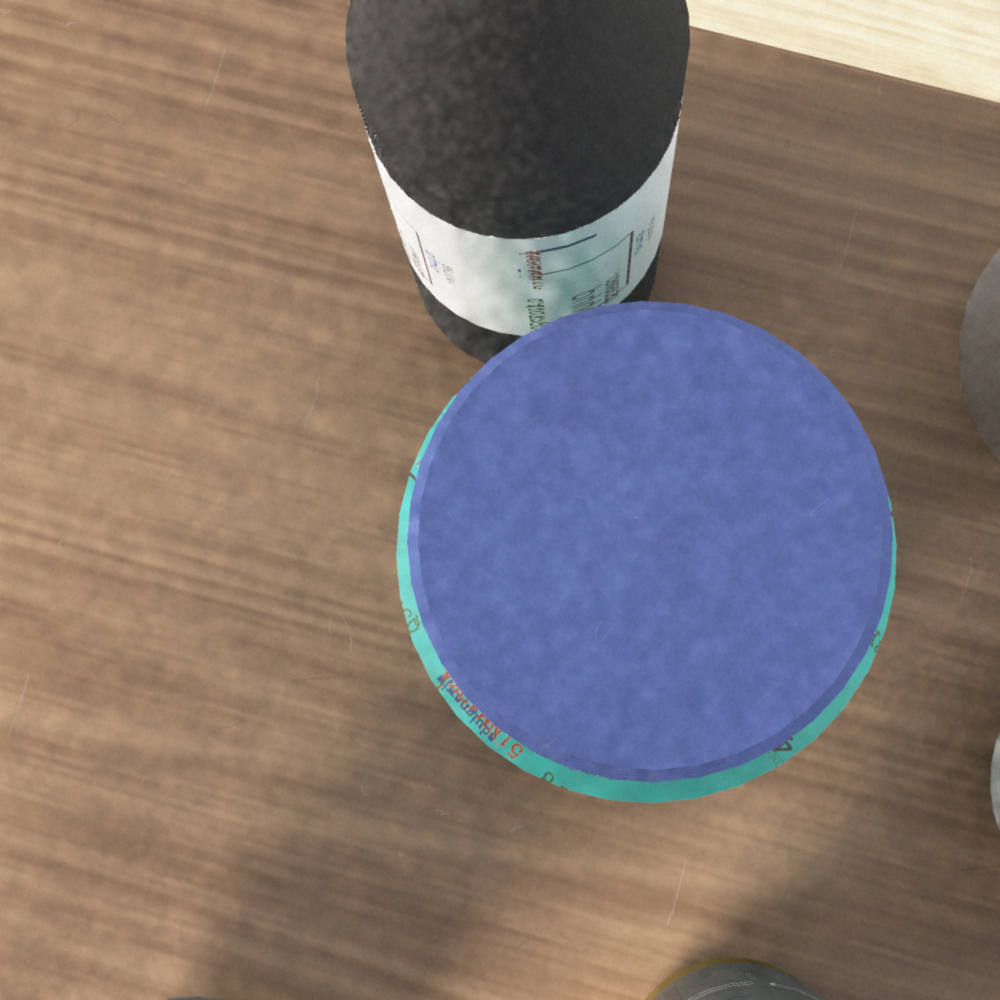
the depth at point (48, 763)? Don't use digits.
eighteen inches
the depth at the jar at pixel (647, 552)? Don't use digits.
twelve inches
the depth at point (501, 113)? Don't use digits.
twelve inches
the depth at point (683, 383)? Don't use digits.
twelve inches
the depth at point (420, 541)? Don't use digits.
twelve inches
the depth at point (820, 730)? Don't use digits.
thirteen inches
What's the range from the camera to point (262, 176)? Don't use digits.
nineteen inches
